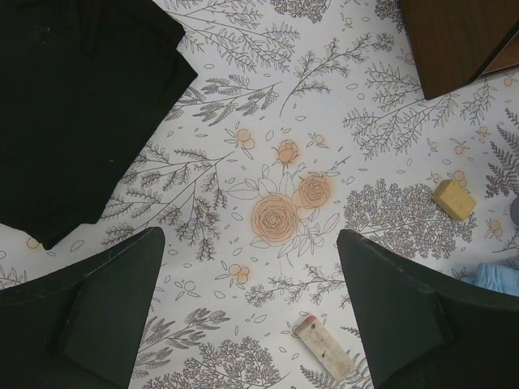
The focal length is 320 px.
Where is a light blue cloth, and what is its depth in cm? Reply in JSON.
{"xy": [499, 279], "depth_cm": 25.1}
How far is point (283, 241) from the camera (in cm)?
26.0
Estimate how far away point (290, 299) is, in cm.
25.9
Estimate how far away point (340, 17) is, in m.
0.274
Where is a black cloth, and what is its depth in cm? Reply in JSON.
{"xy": [94, 72], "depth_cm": 22.3}
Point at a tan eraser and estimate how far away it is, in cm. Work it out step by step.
Pixel: (312, 332)
Endpoints: (316, 356), (335, 340)
Span in pixels = √((335 − 316)² + (356 − 340)²) = 25 px
Physical span ≈ 2.0 cm
Distance = focal length × physical span ÷ span in pixels = 320 × 2.0 ÷ 25 = 25.6 cm
